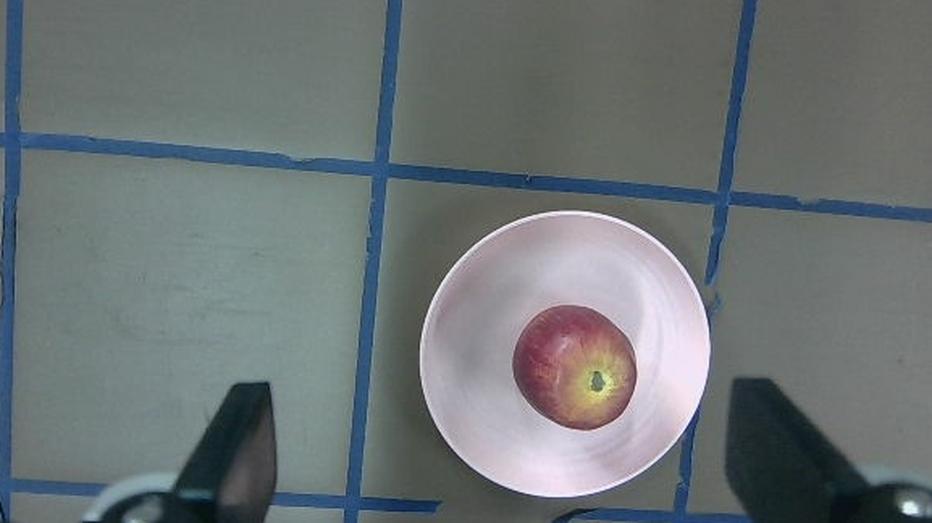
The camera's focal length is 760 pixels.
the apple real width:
76 millimetres.
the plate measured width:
196 millimetres.
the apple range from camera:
456 millimetres.
